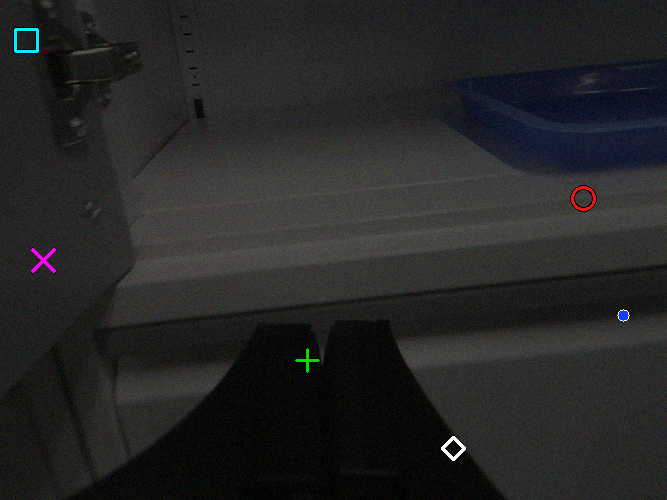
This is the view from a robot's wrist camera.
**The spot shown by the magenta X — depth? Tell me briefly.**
202 mm, roughly.

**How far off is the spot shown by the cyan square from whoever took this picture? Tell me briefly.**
That's 200 mm.

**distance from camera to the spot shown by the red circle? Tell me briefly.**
The depth is 293 mm.

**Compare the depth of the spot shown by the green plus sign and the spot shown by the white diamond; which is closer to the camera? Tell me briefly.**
The spot shown by the white diamond is closest.

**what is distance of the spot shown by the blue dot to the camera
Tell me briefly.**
295 mm from the camera.

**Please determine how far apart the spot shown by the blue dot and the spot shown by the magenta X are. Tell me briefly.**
Best guess: 297 mm.

